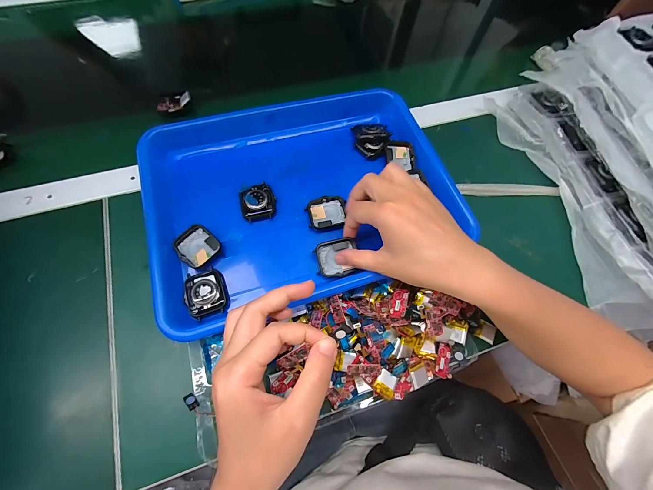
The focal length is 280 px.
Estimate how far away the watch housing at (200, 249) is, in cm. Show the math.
Edges: (181, 260), (212, 233)
Physical size ≈ 4.2 cm
Size in the image = √((212 - 181)² + (260 - 233)²) = 41 px
Depth = focal length × physical size / size in the image = 280 × 4.2 / 41 = 28.7 cm
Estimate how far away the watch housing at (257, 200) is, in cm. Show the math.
Edges: (254, 185), (262, 220)
Physical size ≈ 3.9 cm
Size in the image = √((262 - 254)² + (220 - 185)²) = 36 px
Depth = focal length × physical size / size in the image = 280 × 3.9 / 36 = 30.3 cm
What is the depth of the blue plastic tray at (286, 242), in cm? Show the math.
Edges: (152, 302), (465, 200)
Physical size ≈ 37.6 cm
Size in the image = √((465 - 152)² + (302 - 200)²) = 329 px
Depth = focal length × physical size / size in the image = 280 × 37.6 / 329 = 32.0 cm
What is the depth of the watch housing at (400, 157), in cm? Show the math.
Edges: (406, 142), (406, 171)
Physical size ≈ 3.7 cm
Size in the image = 171 - 142 = 29 px
Depth = focal length × physical size / size in the image = 280 × 3.7 / 29 = 35.7 cm
